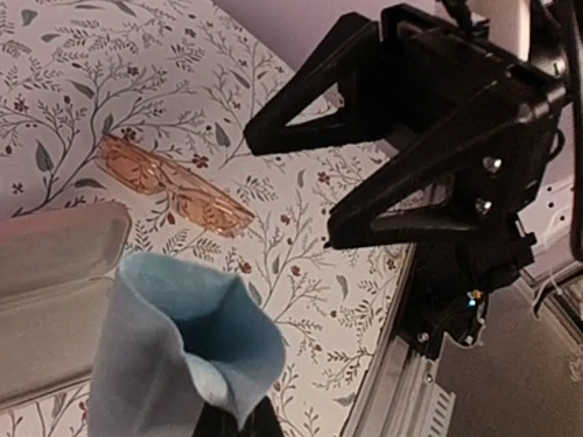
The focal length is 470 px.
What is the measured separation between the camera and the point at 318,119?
0.219 metres

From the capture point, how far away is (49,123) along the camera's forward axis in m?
0.365

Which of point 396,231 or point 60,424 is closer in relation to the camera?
point 396,231

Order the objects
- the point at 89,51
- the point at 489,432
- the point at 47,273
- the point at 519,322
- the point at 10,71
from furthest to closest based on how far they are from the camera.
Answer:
the point at 519,322 → the point at 489,432 → the point at 89,51 → the point at 10,71 → the point at 47,273

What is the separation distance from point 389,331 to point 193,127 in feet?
0.980

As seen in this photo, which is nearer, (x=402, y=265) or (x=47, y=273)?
(x=47, y=273)

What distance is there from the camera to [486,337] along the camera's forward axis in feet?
1.918

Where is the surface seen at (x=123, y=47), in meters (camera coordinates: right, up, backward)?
(-0.184, 0.189, -0.465)

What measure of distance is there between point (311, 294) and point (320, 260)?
0.143 ft

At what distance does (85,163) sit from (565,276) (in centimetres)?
74.3

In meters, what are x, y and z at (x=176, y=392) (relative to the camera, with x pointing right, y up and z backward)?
(-0.021, -0.034, -0.085)

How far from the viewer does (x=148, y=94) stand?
0.452 m

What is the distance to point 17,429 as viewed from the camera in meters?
0.240

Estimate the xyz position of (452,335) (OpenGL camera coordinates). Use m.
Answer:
(0.198, -0.144, -0.540)

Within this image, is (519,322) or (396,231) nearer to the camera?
(396,231)

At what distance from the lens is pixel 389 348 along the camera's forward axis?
47.0cm

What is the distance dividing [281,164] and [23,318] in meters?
0.324

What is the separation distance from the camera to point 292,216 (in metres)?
0.486

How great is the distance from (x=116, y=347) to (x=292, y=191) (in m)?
0.423

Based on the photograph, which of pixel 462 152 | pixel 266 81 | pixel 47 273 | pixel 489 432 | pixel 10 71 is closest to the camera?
pixel 462 152

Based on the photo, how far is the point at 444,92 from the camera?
182 millimetres

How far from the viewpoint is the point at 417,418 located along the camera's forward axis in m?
0.442
